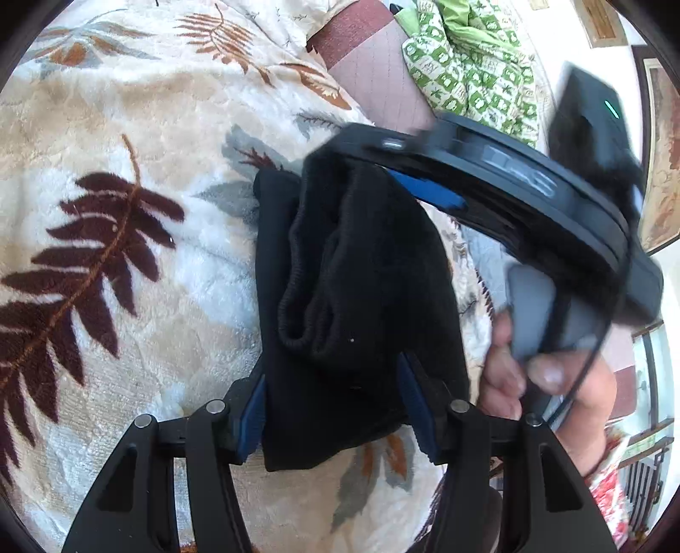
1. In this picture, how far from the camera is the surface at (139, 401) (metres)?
That's 0.072 metres.
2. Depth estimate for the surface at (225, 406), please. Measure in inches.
2.9 inches, roughly.
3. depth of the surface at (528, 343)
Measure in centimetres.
Approximately 9.9 centimetres.
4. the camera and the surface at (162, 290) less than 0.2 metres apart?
Yep.
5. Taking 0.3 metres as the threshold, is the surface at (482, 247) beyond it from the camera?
Yep.
